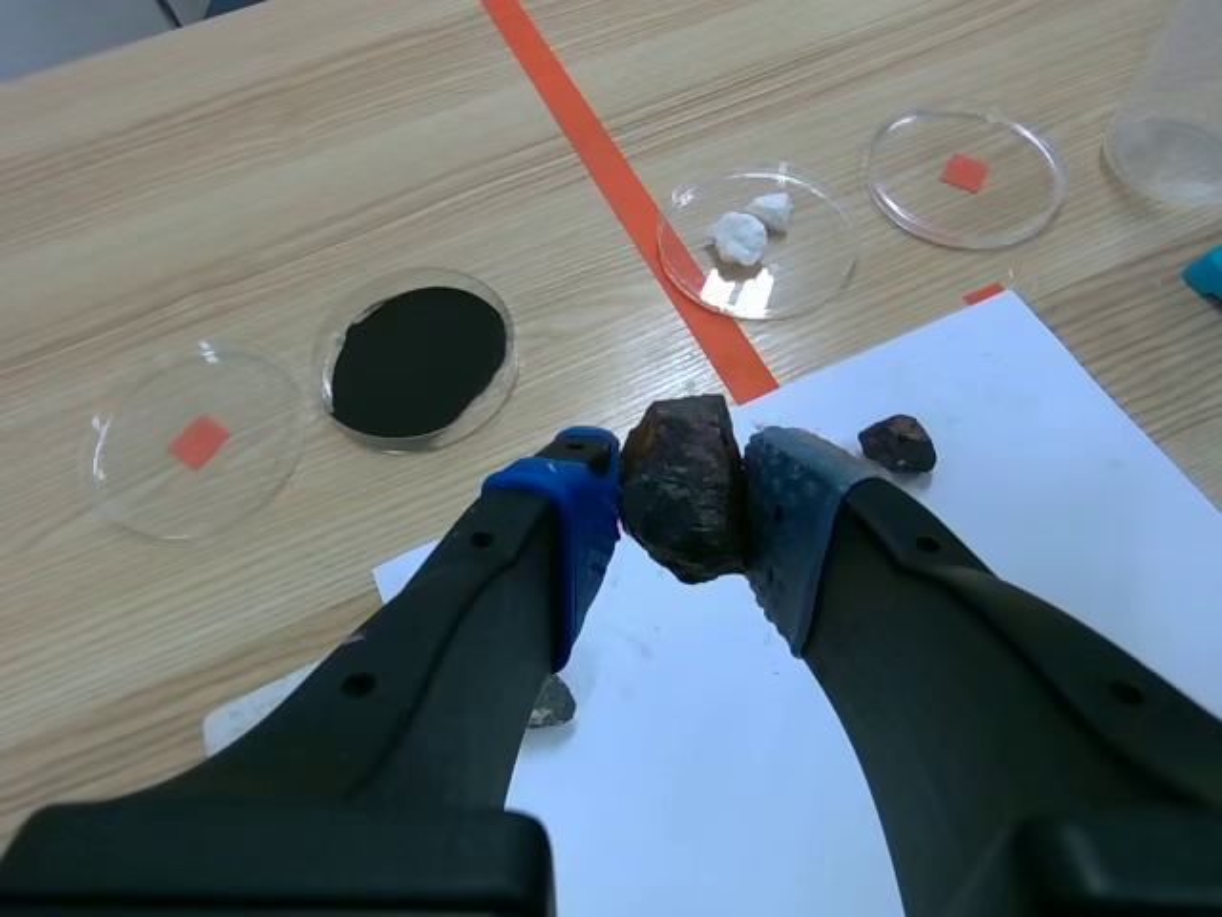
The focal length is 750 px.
### How wide does the dark brown mineral measure? No need to be exact. Write numbers in words.
Two centimetres.

### Which is nearer to the camera, would you say: the dark brown mineral or the white paper sheet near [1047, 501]?
The dark brown mineral.

### Need the dark brown mineral's length. No need to be exact. Write numbers in words.
Three centimetres.

